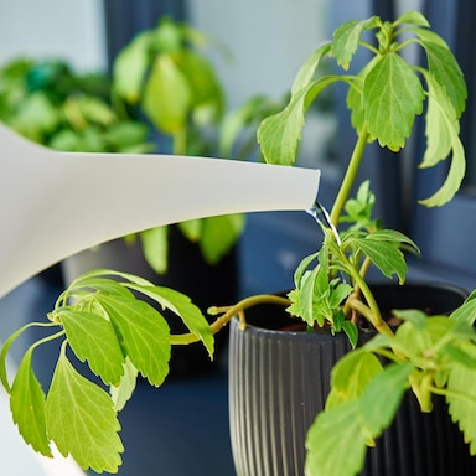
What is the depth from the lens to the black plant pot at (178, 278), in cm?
94.9
